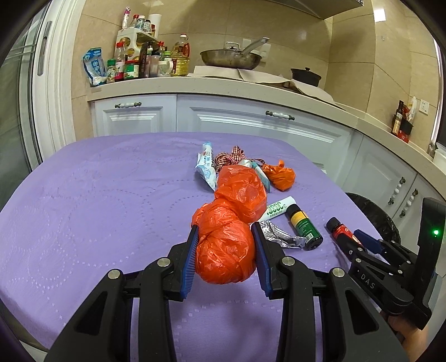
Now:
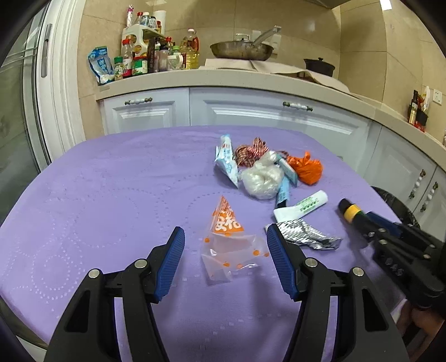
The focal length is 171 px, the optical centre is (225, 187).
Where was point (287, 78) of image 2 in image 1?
[271, 88]
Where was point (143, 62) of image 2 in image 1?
[135, 66]
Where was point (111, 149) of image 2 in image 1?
[101, 152]
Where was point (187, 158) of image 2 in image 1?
[171, 163]
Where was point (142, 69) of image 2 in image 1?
[134, 73]
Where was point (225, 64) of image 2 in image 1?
[213, 72]
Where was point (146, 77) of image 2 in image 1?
[137, 81]
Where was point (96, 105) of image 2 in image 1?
[87, 106]
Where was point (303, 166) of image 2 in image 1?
[277, 173]
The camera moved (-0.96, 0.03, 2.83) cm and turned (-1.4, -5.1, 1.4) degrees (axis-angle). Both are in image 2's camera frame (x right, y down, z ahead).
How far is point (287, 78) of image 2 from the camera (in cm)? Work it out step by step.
Match in image 1: (271, 88)
Lens distortion: too large to triangulate
Estimated depth ≈ 47.2 cm
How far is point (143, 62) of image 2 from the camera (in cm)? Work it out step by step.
Match in image 1: (135, 66)
Lens distortion: too large to triangulate
Estimated depth ≈ 49.0 cm
